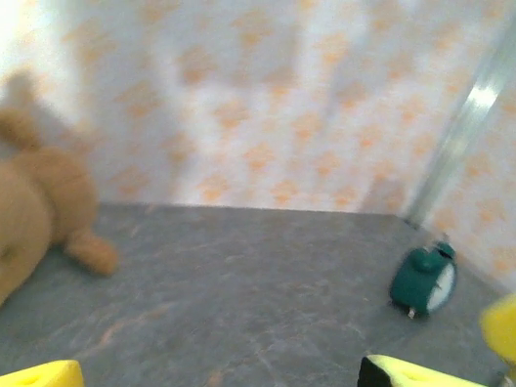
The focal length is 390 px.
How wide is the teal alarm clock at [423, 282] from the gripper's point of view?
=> 9.6 centimetres
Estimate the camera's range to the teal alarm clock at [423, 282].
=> 49.9 centimetres
